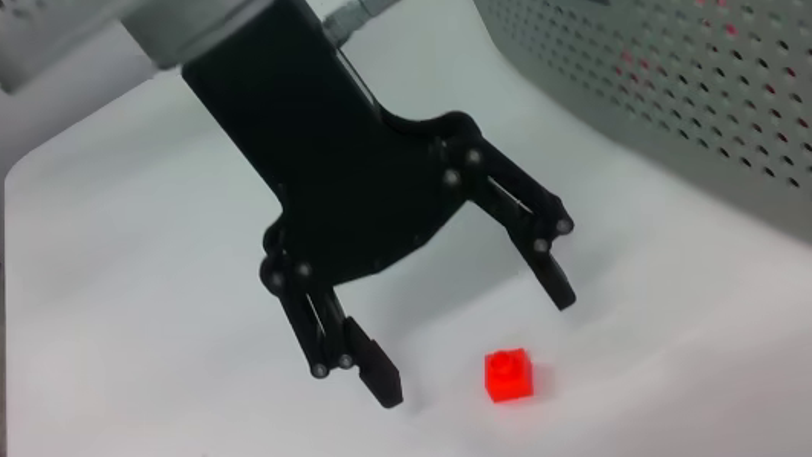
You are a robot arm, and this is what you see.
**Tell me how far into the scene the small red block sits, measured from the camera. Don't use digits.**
Thirty-four centimetres

